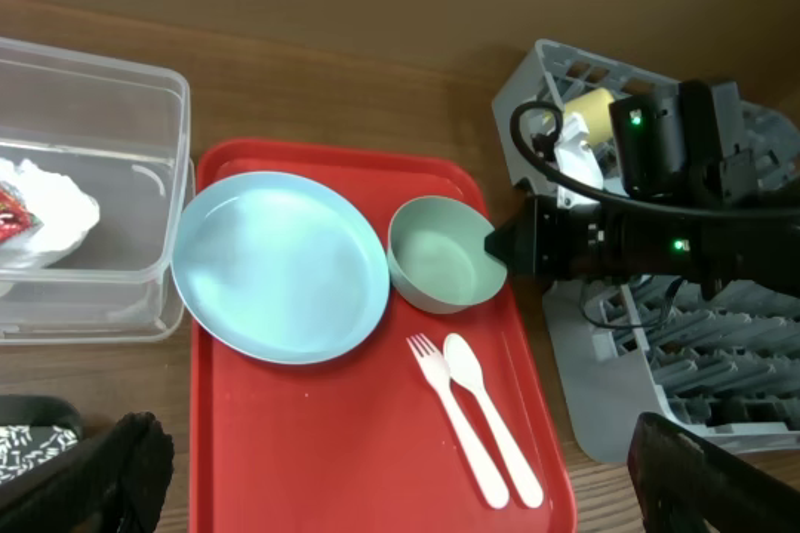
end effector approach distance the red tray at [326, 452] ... 19.5 cm.
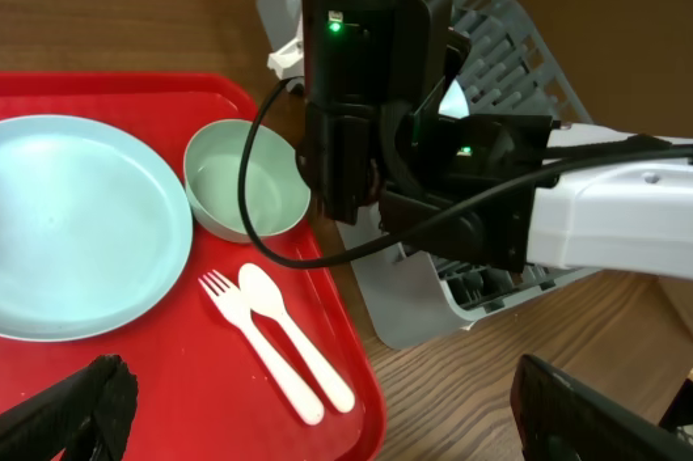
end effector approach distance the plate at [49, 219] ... 22.5 cm.
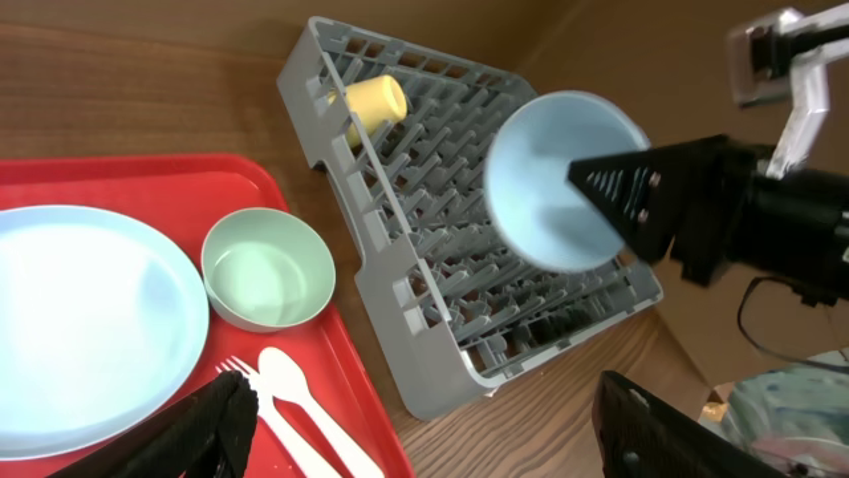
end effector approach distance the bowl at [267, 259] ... 30.7 cm.
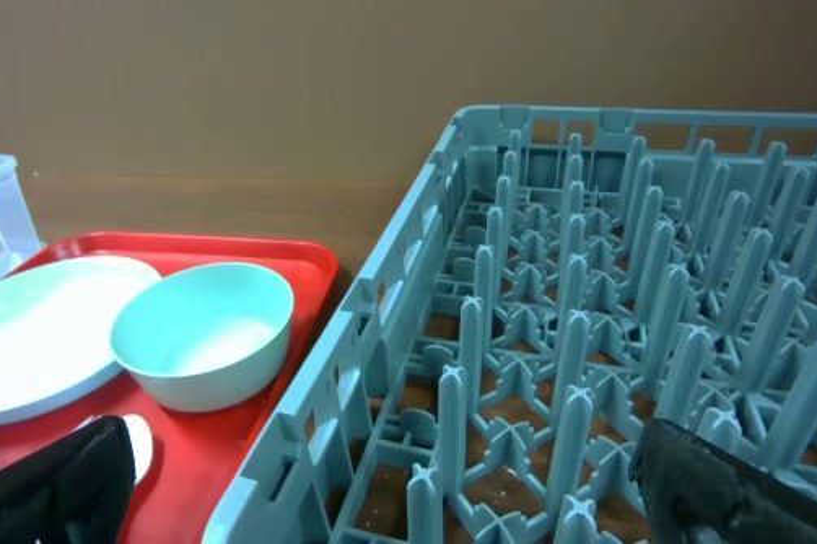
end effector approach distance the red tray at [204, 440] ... 16.8 cm.
